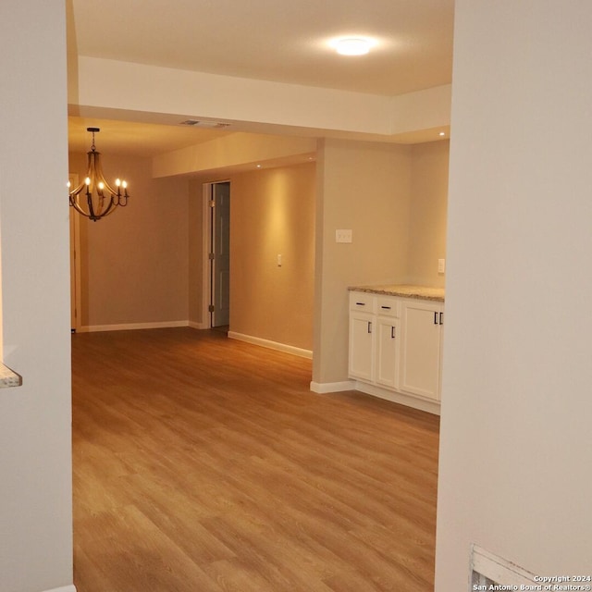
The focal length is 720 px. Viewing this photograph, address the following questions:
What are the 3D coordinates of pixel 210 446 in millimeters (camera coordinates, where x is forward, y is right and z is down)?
(4609, -547, 962)

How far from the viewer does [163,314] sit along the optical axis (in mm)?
10172

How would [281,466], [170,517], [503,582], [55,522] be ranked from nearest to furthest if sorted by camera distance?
[503,582] < [55,522] < [170,517] < [281,466]

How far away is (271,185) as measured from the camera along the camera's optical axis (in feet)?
27.0

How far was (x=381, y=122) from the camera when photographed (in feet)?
18.3

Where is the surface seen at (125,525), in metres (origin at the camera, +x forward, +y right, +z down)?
(3.35, -0.79, 1.07)

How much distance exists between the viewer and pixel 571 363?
6.43ft

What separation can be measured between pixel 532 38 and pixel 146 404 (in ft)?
14.4

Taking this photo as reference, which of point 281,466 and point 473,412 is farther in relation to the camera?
point 281,466

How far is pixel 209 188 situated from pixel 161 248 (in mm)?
1102

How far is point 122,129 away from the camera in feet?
23.5

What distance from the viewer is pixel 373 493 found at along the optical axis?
3.78 meters

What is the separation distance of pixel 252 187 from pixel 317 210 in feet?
8.94

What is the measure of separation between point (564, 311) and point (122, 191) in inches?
341

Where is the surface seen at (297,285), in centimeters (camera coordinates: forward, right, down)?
(786, 2, -12)

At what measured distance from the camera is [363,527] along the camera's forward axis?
334 cm

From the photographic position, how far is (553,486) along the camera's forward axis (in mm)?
2020

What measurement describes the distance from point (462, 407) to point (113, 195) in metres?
5.98

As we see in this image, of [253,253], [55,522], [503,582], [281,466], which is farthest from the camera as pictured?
[253,253]

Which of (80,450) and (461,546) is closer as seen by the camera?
(461,546)

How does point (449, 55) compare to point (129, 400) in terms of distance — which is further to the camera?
point (129, 400)

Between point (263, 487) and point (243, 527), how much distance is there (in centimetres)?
53

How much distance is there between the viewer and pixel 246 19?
11.8ft
